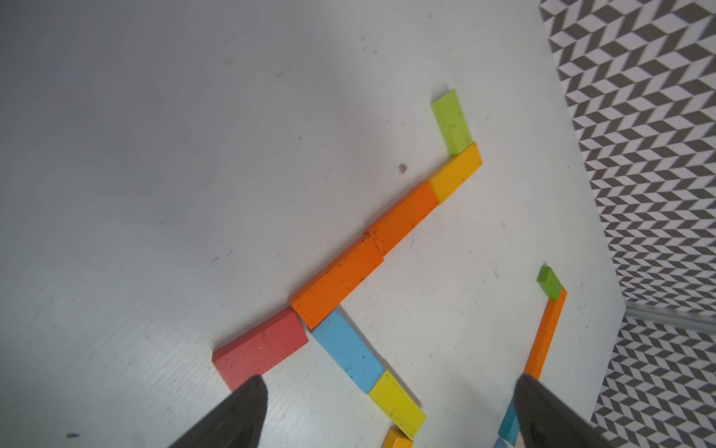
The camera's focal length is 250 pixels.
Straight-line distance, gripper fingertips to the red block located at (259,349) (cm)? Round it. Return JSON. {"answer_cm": 13}
